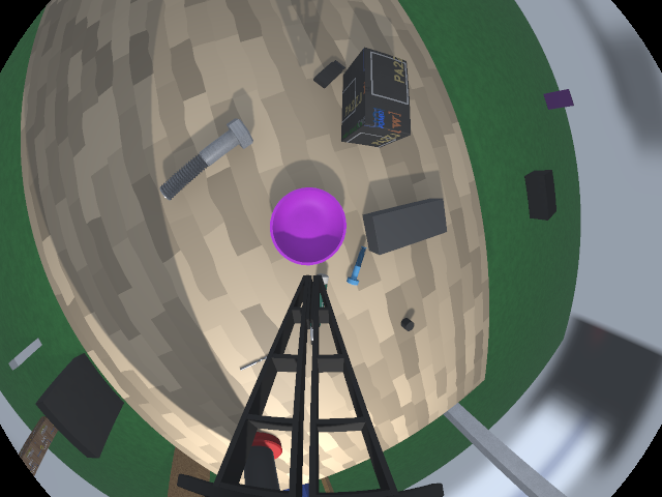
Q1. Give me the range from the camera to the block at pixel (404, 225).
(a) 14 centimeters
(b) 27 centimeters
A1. (b) 27 centimeters

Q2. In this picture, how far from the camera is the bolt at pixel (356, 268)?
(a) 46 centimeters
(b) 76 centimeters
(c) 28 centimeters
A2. (c) 28 centimeters

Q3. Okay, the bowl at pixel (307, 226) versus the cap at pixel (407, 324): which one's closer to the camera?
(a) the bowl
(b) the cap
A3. (a) the bowl

